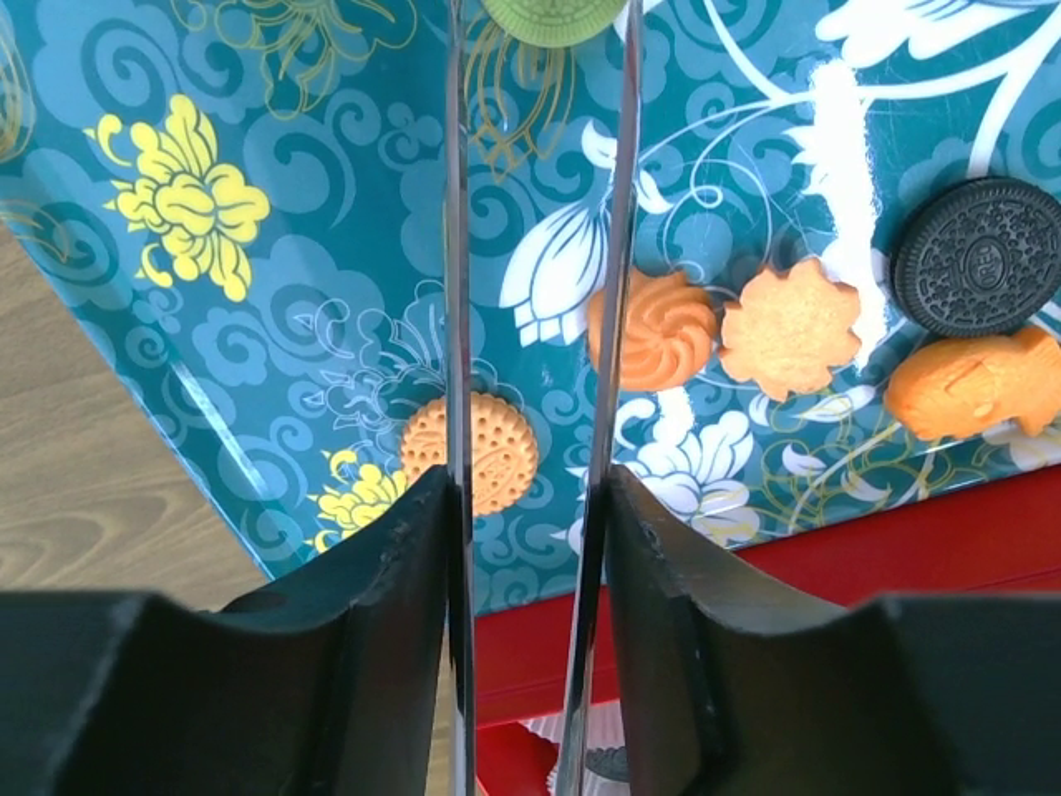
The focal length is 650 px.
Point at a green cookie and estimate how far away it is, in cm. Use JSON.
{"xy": [554, 29], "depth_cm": 16.9}
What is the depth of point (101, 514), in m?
0.27
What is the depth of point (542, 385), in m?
0.22
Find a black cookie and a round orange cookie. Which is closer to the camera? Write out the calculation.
Black cookie: at (978, 256), depth ≈ 18.0 cm
Round orange cookie: at (503, 435), depth ≈ 21.8 cm
Compare the depths: 18.0 < 21.8
Closer: black cookie
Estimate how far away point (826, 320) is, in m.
0.19
